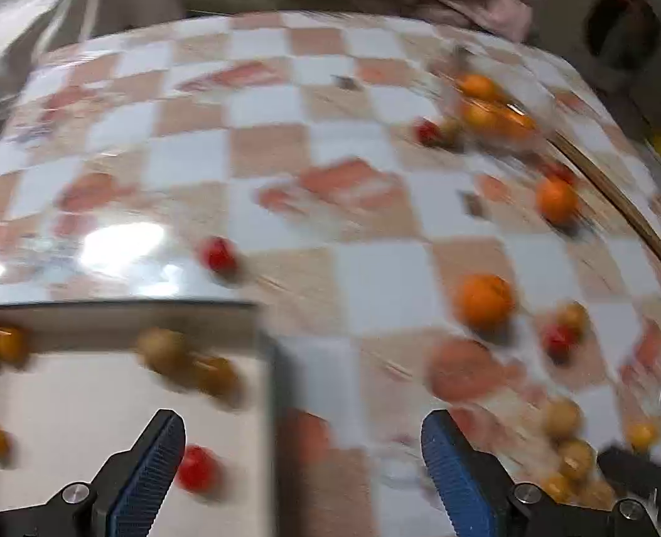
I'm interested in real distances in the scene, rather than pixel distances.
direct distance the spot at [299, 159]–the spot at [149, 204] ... 11.7 cm
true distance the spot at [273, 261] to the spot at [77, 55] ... 41.0 cm
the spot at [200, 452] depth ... 16.1 cm
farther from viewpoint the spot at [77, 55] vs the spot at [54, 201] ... the spot at [77, 55]
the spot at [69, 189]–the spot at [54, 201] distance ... 1.6 cm
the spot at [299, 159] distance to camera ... 29.0 cm
